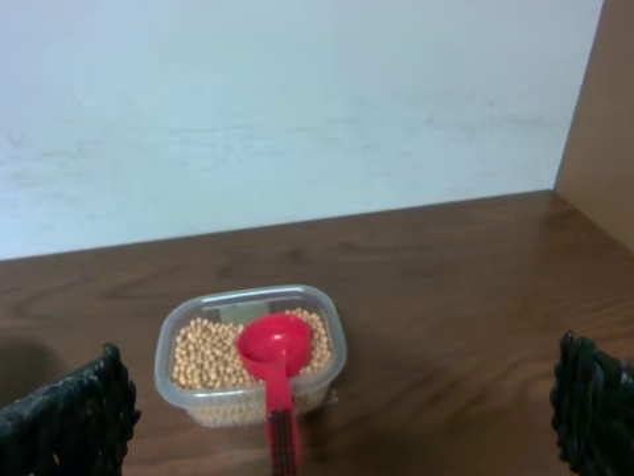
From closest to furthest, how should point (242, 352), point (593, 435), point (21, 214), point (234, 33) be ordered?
1. point (593, 435)
2. point (242, 352)
3. point (234, 33)
4. point (21, 214)

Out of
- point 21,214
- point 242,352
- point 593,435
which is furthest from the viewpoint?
point 21,214

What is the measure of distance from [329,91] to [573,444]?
1.714 feet

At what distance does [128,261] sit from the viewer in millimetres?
580

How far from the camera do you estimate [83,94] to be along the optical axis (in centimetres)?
49.2

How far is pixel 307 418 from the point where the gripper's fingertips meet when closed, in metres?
0.321

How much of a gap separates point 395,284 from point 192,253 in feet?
0.907

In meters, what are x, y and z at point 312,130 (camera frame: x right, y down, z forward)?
(-0.005, -0.144, 0.573)

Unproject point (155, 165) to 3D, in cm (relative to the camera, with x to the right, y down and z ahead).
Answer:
(-20.6, -9.2, 55.4)

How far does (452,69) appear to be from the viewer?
1.863ft

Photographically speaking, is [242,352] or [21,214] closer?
[242,352]

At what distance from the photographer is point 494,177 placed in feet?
2.235

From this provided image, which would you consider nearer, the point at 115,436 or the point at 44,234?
the point at 115,436

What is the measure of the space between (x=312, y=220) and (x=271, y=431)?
0.393 meters

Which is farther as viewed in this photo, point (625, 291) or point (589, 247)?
point (589, 247)

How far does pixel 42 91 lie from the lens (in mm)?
481

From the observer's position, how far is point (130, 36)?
471 mm

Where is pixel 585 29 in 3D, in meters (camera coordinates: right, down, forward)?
(0.375, -0.290, 0.576)

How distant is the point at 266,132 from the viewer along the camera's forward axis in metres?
0.562

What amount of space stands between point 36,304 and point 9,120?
0.212 metres

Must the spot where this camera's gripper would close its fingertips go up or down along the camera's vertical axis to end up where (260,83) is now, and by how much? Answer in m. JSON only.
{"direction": "up", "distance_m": 0.222}

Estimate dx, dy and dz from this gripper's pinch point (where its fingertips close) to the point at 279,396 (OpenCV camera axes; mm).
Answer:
(-31, 82, 223)

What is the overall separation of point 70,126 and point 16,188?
10.8 cm

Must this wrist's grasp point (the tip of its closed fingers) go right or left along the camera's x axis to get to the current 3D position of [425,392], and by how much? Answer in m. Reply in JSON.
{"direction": "right", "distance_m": 0.101}

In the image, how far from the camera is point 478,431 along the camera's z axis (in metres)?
0.372

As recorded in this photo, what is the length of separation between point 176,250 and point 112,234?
8.8 centimetres

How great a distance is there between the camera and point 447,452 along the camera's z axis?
1.172ft
